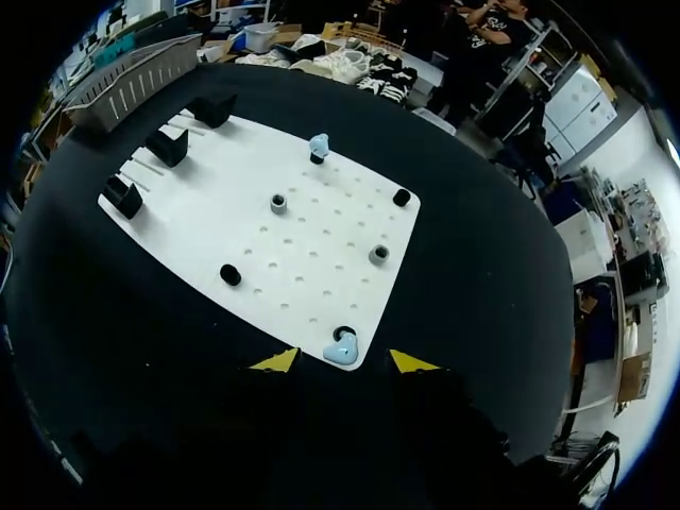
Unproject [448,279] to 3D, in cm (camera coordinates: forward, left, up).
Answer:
(18.2, -9.2, -1.2)

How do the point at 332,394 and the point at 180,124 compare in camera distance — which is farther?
the point at 180,124

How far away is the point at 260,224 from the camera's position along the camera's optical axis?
150 mm

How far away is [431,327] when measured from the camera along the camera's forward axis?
6.44 inches

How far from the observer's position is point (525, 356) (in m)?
0.180

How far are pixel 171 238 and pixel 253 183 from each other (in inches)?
3.08

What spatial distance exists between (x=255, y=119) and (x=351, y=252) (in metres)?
0.186

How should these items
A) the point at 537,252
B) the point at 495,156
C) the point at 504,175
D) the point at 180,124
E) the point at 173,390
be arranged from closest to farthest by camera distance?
the point at 173,390
the point at 180,124
the point at 537,252
the point at 504,175
the point at 495,156

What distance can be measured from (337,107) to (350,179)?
0.133 metres

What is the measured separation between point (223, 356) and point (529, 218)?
1.416 ft

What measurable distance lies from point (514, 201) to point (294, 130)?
0.330m

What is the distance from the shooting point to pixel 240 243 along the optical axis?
14.3cm

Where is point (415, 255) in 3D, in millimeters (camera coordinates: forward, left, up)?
(181, -60, 9)

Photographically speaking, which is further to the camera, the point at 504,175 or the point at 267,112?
the point at 504,175

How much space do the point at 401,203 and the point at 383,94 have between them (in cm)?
68.7

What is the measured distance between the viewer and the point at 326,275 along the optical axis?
15.0 cm

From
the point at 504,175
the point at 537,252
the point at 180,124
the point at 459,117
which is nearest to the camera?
the point at 180,124

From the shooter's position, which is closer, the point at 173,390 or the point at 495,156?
the point at 173,390

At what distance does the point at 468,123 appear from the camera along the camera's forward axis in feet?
6.365

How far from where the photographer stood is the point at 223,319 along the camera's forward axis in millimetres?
130

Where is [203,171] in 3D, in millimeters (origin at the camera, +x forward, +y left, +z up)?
(152, 121, 82)

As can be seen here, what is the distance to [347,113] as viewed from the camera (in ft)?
0.752

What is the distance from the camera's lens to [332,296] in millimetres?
147
